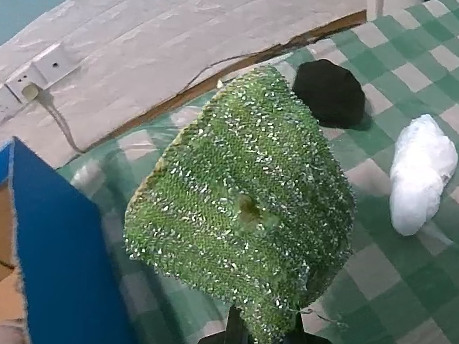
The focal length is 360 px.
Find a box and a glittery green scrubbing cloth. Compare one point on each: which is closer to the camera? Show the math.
Box: at (17, 216), depth: about 17.6 cm
Glittery green scrubbing cloth: at (244, 211), depth: about 9.8 cm
Comparison: 9.8 < 17.6
Closer to the camera: glittery green scrubbing cloth
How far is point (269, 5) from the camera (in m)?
0.792
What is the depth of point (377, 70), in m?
0.332
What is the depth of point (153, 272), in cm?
25.8
